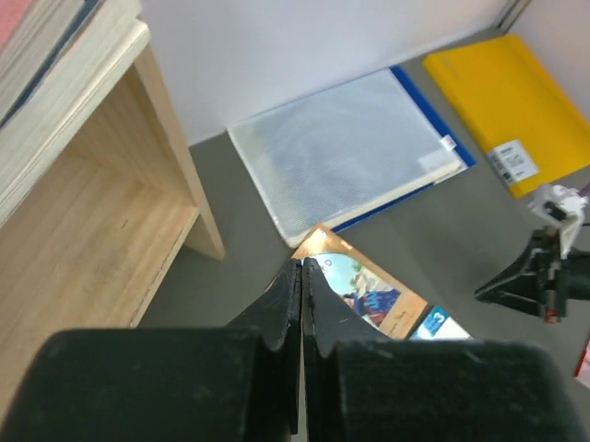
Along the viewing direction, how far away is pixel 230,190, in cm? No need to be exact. 57 centimeters
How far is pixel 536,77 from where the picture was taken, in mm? 719 millimeters
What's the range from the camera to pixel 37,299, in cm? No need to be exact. 29 centimeters
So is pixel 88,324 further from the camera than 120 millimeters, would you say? yes
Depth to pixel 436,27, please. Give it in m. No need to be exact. 0.67 meters
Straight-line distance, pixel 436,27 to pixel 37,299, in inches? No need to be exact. 29 inches
